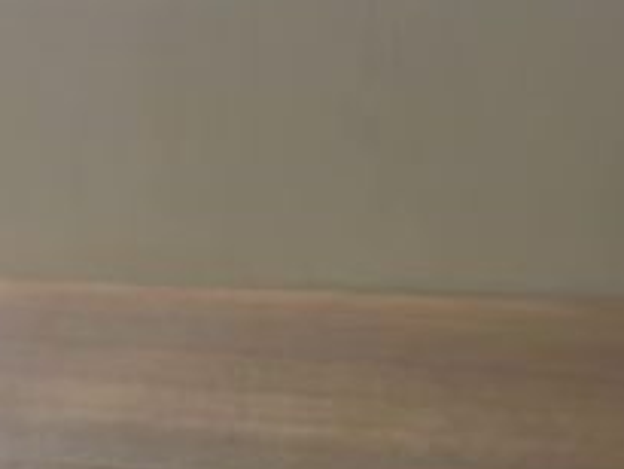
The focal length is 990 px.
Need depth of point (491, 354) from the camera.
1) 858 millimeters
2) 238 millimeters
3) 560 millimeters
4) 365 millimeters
3
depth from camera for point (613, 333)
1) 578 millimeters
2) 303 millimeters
1
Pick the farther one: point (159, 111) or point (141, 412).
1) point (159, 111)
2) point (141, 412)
1
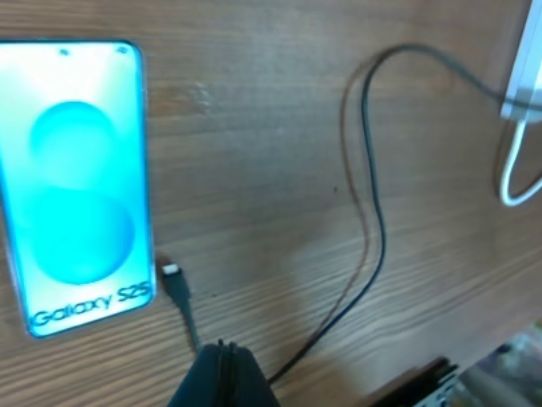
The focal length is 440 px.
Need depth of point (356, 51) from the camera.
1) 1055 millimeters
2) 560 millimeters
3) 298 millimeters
3
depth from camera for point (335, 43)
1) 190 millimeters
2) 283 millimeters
2
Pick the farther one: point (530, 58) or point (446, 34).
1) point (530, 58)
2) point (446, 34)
1
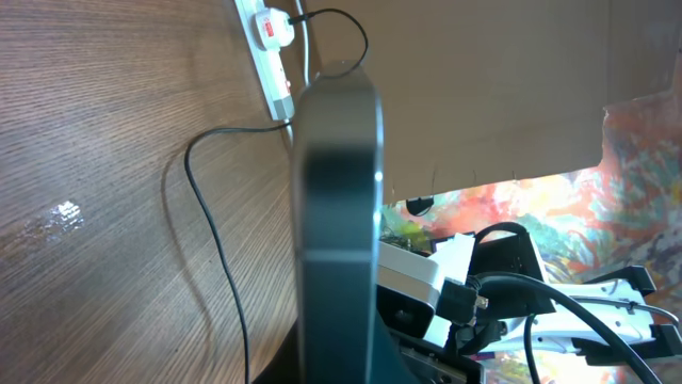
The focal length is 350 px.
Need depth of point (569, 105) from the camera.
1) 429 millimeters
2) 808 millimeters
2
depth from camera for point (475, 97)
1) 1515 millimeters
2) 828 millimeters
2
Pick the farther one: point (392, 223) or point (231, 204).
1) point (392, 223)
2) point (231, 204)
1
